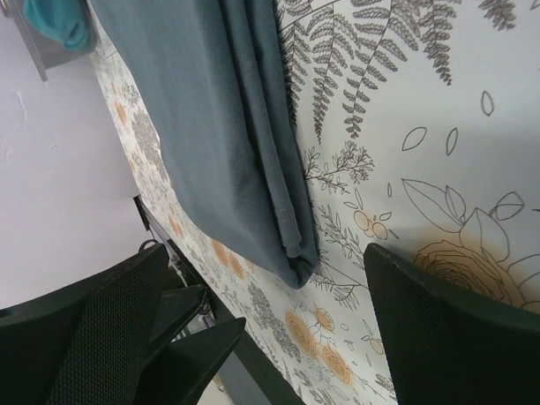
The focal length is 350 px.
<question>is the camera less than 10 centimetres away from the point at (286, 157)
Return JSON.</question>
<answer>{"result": false}</answer>
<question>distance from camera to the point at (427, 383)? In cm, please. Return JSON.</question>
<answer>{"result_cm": 8.9}</answer>
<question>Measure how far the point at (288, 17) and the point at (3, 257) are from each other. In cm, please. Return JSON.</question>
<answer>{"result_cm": 86.1}</answer>
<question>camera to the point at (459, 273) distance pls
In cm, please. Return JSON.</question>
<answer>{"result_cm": 12.1}</answer>
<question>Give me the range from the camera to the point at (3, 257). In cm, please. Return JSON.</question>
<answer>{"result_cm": 74.3}</answer>
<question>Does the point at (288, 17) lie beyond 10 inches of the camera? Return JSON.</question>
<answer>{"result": false}</answer>
